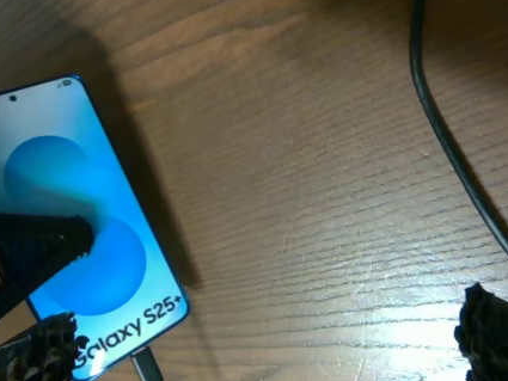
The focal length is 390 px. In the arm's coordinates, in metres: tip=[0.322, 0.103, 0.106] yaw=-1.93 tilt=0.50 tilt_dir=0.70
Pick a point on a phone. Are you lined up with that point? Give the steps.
Phone: at (22, 136)
Spot straight below the gripper: (349, 226)
Offset right in the picture ≈ -0.160 m
Offset up in the picture ≈ 0.044 m
Picture right, in the arm's axes = (cos(yaw), sin(yaw)) = (cos(-1.93), sin(-1.93)) = (-0.352, -0.936)
Picture up, in the arm's axes = (-sin(yaw), cos(yaw)) = (0.936, -0.352)
Move = offset right × picture right + offset up × picture up = -0.160 × (-0.352, -0.936) + 0.044 × (0.936, -0.352) = (0.098, 0.134) m
Goal = tip + move = (0.322, 0.103) + (0.098, 0.134) = (0.420, 0.237) m
Distance to move = √(0.098² + 0.134²) = 0.166 m
Lined up (within 0.02 m)? 0.166 ≥ 0.02, so no
